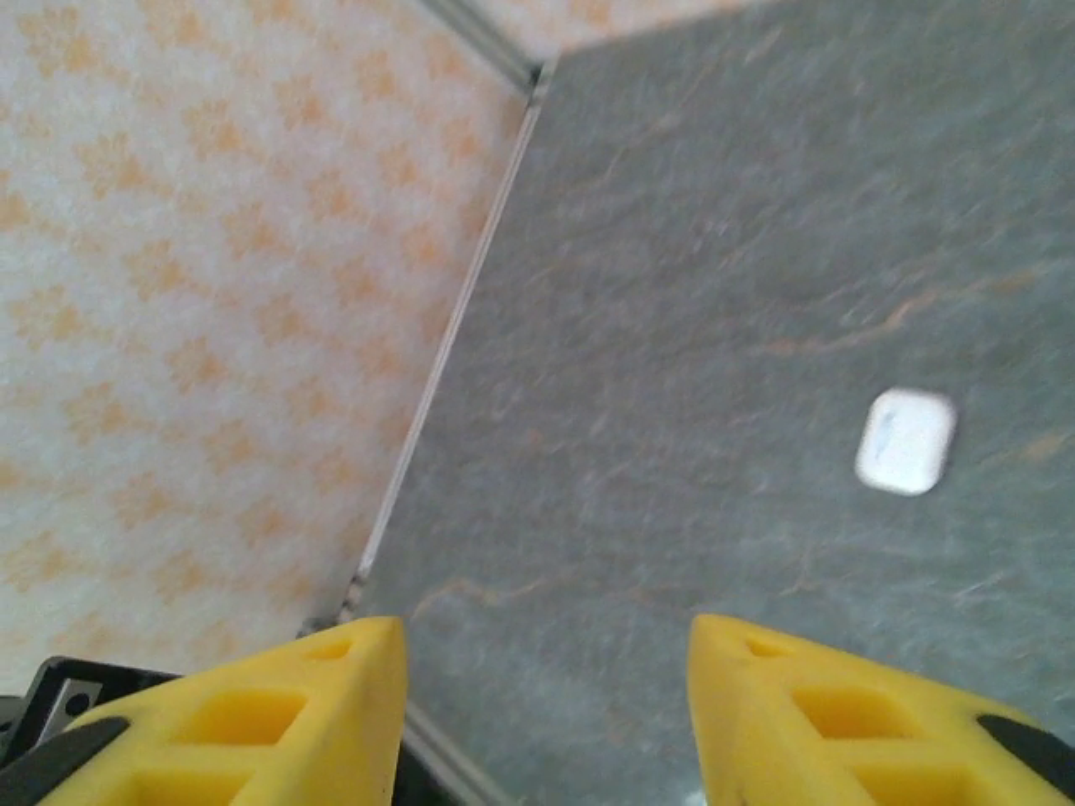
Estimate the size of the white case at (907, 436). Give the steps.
Physical size ≈ 6.2 cm
Edges: (891, 493), (920, 391)
Size in the image = √((920 − 891)² + (493 − 391)²) = 106 px
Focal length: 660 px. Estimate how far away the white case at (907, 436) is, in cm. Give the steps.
Depth = focal length × physical size ÷ size in the image = 660 × 6.2 ÷ 106 = 38.6 cm
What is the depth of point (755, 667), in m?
0.073
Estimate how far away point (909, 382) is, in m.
0.404
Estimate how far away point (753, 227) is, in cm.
51.5
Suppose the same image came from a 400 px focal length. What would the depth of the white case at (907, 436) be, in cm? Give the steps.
Depth = focal length × physical size ÷ size in the image = 400 × 6.2 ÷ 106 = 23.4 cm
